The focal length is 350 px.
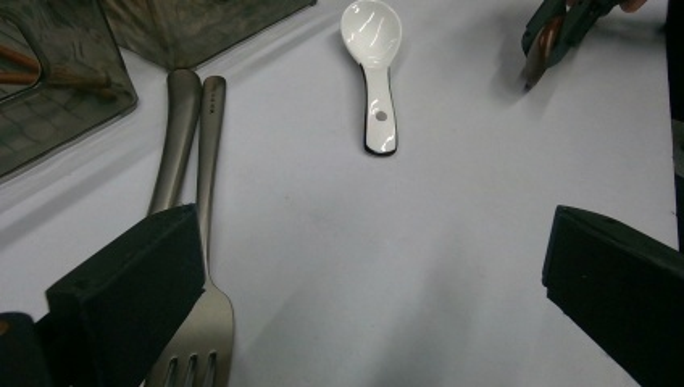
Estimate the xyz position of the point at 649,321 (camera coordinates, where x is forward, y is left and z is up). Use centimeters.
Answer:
(6.2, -5.4, -2.3)

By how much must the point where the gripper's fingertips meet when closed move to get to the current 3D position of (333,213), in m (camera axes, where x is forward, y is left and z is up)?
(0.043, 0.014, -0.002)

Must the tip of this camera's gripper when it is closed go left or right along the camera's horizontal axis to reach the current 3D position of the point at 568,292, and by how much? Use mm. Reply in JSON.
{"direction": "right", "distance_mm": 40}

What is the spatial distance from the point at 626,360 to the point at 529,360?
0.067 meters

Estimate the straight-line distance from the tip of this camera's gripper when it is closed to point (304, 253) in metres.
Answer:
0.042

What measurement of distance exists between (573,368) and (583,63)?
0.795 feet

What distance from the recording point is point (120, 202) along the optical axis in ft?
0.487

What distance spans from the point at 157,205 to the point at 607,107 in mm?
278

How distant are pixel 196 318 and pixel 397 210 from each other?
0.306 ft

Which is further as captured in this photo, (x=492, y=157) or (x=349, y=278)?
(x=492, y=157)

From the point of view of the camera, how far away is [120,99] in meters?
0.177

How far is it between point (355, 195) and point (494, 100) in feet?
0.414

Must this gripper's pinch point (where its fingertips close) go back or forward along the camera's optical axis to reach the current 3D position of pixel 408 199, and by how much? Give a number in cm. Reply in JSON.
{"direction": "forward", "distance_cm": 5.3}

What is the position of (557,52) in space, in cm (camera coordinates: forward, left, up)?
(22.6, -14.0, 9.2)

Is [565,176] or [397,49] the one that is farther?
[397,49]

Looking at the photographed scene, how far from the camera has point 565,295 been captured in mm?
77

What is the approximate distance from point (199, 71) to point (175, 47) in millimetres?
19

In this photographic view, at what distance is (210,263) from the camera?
0.444 feet

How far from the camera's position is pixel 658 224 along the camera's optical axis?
17.2 centimetres

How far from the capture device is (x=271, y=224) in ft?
0.490

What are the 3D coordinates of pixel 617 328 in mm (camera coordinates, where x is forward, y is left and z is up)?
(67, -53, -26)

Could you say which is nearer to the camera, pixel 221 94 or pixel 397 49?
pixel 221 94

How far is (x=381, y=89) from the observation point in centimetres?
19.7

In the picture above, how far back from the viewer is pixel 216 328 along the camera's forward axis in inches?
4.69

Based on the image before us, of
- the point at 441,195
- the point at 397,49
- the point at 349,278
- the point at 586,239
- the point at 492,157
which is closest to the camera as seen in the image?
the point at 586,239

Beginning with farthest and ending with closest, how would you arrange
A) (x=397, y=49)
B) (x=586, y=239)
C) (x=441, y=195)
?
(x=397, y=49), (x=441, y=195), (x=586, y=239)

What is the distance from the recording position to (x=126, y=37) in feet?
0.688
